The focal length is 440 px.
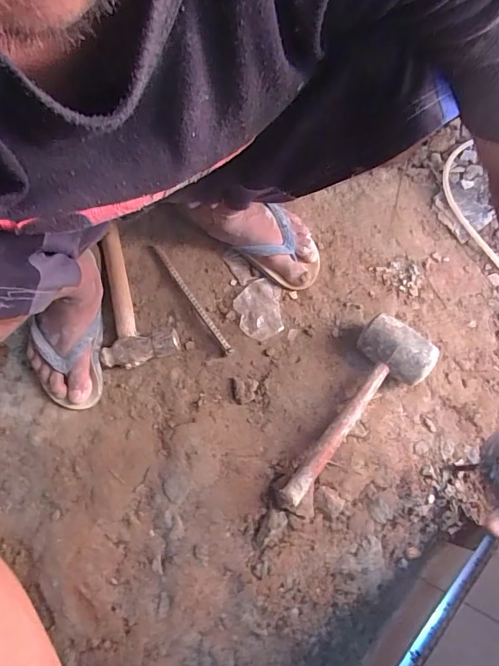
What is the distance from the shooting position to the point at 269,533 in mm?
556

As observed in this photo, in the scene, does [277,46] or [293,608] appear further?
[293,608]

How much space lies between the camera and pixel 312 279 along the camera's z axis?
68.4 centimetres

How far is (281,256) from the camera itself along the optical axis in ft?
2.199

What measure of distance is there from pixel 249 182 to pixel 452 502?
51.7 cm

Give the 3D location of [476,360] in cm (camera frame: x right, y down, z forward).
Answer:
(35.8, 4.4, 68.8)

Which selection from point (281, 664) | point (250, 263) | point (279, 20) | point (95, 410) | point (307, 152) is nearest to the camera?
point (279, 20)

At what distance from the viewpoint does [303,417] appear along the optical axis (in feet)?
2.011

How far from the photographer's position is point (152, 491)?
588 millimetres

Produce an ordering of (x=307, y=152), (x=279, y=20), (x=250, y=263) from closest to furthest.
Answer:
(x=279, y=20)
(x=307, y=152)
(x=250, y=263)

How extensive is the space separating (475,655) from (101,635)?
0.424 m

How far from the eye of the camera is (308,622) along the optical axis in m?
0.554

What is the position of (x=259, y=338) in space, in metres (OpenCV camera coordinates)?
(0.016, 0.008, 0.662)

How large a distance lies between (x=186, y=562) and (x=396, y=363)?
380 mm

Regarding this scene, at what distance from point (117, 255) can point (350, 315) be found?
37.5cm

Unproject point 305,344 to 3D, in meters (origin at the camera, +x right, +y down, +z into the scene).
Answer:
(0.086, 0.017, 0.665)

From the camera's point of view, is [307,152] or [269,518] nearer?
[307,152]

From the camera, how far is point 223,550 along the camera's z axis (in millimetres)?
553

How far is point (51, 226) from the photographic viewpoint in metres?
0.249

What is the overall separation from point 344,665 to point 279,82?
2.137 ft

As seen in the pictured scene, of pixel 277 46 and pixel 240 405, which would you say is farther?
pixel 240 405

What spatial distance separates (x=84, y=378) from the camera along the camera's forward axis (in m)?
0.615

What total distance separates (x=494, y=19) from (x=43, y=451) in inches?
26.06
